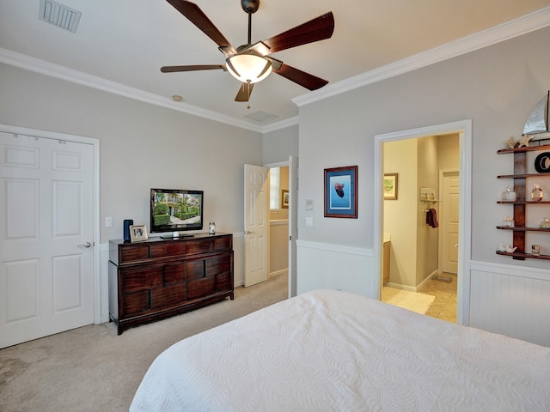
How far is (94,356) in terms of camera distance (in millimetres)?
2486

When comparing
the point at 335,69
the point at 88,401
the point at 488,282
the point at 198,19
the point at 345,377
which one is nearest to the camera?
the point at 345,377

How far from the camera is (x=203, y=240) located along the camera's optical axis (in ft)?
11.9

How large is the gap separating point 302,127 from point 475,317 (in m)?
2.83

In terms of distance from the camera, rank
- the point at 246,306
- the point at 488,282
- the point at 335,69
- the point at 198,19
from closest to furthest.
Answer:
the point at 198,19
the point at 488,282
the point at 335,69
the point at 246,306

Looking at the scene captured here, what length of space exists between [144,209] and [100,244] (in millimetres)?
646

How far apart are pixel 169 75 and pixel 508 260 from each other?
376 cm

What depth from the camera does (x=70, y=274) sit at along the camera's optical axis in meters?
3.02

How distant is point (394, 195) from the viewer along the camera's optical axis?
4.64 meters

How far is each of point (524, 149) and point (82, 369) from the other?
4.07 m

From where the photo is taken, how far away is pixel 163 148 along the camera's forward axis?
373 centimetres

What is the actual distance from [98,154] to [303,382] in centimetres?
333

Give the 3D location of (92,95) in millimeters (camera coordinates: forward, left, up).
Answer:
(3135, 2154, 1302)

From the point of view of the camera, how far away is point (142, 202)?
11.6 ft

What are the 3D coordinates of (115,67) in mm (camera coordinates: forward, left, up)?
(2842, 1704, 1484)

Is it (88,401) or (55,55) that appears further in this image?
(55,55)

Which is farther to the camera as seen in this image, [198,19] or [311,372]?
[198,19]

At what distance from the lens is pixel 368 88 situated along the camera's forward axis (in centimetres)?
303

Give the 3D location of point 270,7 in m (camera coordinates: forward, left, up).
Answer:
(1.96, 0.03, 1.47)

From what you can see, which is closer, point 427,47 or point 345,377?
point 345,377

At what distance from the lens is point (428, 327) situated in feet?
5.12

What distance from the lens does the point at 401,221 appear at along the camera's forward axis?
180 inches

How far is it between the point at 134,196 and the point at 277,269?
3.06 meters
